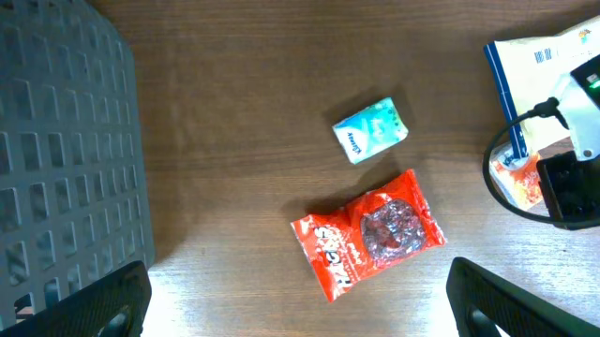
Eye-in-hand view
Relative to the gripper's current aim, how far over and up or down is the small barcode @ (545, 54)?
[1] 0.276 metres to the right, 0.039 metres down
[2] 0.276 metres to the left, 0.039 metres down
[3] 0.276 metres to the left, 0.039 metres up
[4] 0.276 metres to the right, 0.039 metres up

4

Sideways distance, fingertips to the teal packet @ (369, 131)?
[1] 0.081 metres to the right
[2] 0.081 metres to the left

1

From the camera, how far is the teal packet @ (369, 131)?
[1] 0.358 metres
[2] 1.037 metres
[3] 0.609 metres

1

How far ahead of the fingertips, along the gripper's axis, is the small barcode @ (545, 54)?
[1] 0.142 metres
[2] 0.292 metres

2

